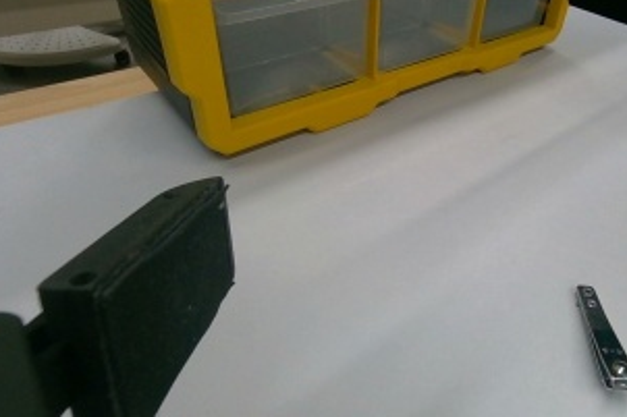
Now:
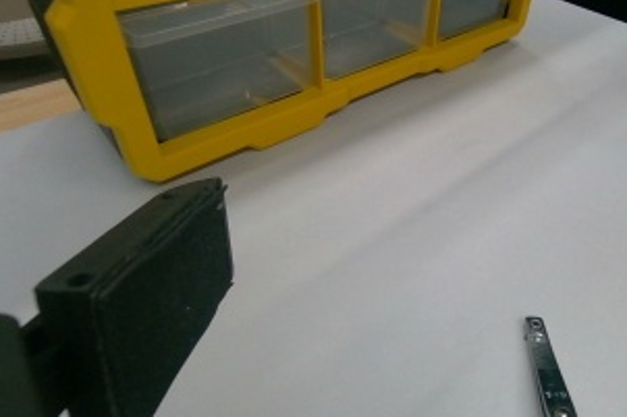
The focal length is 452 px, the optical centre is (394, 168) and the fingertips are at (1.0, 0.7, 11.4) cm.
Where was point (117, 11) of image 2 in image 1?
out of view
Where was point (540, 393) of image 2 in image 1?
[597, 350]
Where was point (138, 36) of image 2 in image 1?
[225, 14]
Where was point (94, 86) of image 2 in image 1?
[184, 54]
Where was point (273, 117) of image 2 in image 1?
[330, 101]
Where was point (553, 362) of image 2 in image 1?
[607, 324]
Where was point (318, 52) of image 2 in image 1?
[374, 44]
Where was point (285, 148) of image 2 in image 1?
[338, 132]
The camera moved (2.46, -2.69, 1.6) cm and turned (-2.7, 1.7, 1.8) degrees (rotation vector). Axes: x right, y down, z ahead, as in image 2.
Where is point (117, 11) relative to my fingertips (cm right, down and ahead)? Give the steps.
Same point in image 1: out of view, so can't triangulate
Depth ≈ 21.2 cm
Right of the camera ≈ -13.2 cm
Down from the camera ≈ -7.5 cm
From the fingertips = (right, down, depth) - fingertips = (-13.2, -7.5, 21.2) - (1.0, 0.7, 11.4) = (-14.2, -8.2, 9.8) cm
If I closed now, would that point be between the fingertips? no
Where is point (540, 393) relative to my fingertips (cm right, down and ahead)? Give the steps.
Same point in image 1: (597, 350)
Lens distortion: small
With the camera's turn undone = (597, 350) rotated by (2.7, -1.7, -1.8) degrees = (583, 318)
Parallax in y = 318 - 393 = -75 px
Pixels from centre = 318 - 168 = 150 px
Depth = (focal length · move down - pixels from centre · move ahead) / parallax = (452 · (-2.69) - 150 · 1.6) / (-75) = (-1215.88 - 240) / (-75) = -1455.88 / (-75) = 19.4 cm
Right of the camera = (x - centre x) · depth / focal length = (540 - 394) · 19.4 / 452 = 6.3 cm
Down from the camera = (y - centre y) · depth / focal length = (393 - 168) · 19.4 / 452 = 9.7 cm
From the fingertips = (right, down, depth) - fingertips = (6.3, 9.7, 19.4) - (1.0, 0.7, 11.4) = (5.3, 9.0, 8.0) cm
If I closed now, would that point be between the fingertips? no
